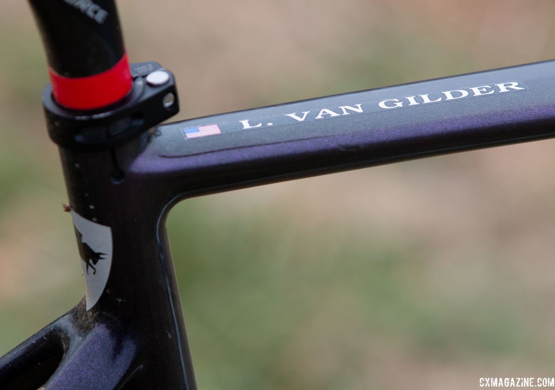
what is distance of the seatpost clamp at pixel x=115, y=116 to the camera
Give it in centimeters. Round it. 32 cm
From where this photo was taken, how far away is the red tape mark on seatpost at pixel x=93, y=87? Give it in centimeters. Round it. 31 cm
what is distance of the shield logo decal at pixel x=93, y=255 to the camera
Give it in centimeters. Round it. 36 cm
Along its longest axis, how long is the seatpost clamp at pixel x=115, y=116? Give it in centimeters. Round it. 5 cm
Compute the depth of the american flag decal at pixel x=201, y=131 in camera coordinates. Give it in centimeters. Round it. 35 cm
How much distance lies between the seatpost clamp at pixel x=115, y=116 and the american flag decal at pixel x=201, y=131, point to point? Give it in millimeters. 43 mm
